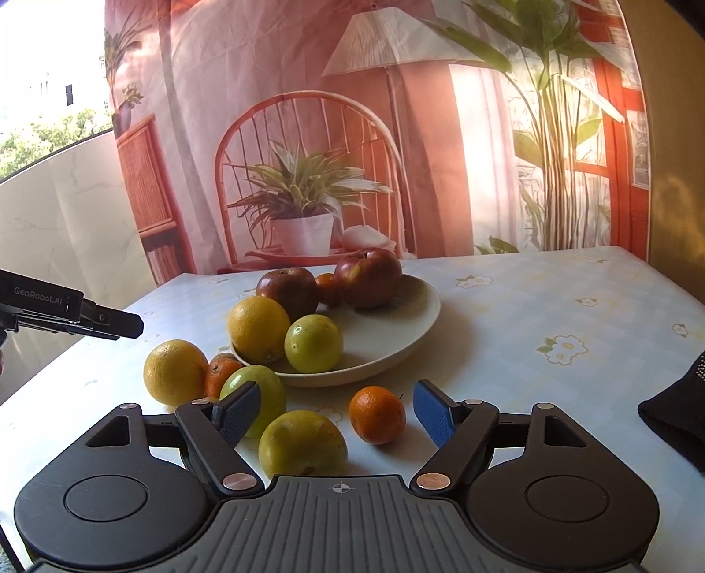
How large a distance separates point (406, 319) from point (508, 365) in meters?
0.110

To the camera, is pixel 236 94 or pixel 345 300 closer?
pixel 345 300

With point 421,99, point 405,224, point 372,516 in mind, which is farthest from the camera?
point 405,224

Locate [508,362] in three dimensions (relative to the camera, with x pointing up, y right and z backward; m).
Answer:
(-0.042, 0.132, -0.227)

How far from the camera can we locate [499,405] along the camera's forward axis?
190mm

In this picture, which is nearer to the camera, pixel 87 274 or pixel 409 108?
pixel 409 108

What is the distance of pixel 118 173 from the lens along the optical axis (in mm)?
872

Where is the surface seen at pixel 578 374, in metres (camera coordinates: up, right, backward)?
(-0.049, 0.176, -0.189)

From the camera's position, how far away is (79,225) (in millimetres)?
835

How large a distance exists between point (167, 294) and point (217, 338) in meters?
0.279

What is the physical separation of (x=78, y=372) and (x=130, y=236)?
0.761 meters

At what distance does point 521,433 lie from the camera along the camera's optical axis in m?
0.078

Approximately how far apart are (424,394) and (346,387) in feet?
0.432

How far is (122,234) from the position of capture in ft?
3.065

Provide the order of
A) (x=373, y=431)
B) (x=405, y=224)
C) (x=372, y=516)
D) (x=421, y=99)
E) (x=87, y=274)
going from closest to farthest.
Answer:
(x=372, y=516) < (x=373, y=431) < (x=421, y=99) < (x=405, y=224) < (x=87, y=274)

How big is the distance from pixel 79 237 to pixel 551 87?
1.329 metres

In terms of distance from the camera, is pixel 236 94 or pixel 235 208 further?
pixel 235 208

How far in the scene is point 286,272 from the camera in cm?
33.9

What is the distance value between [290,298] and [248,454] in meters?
0.167

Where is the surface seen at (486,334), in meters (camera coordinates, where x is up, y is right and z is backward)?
(-0.024, 0.132, -0.270)

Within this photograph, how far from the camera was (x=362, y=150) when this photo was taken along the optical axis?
0.544 m

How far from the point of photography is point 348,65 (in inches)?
18.60

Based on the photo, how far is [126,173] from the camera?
2.387ft
